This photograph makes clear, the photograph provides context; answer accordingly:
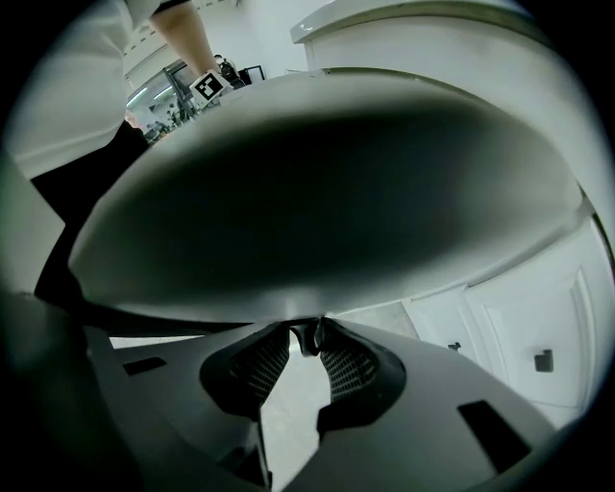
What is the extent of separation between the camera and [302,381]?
48.7cm
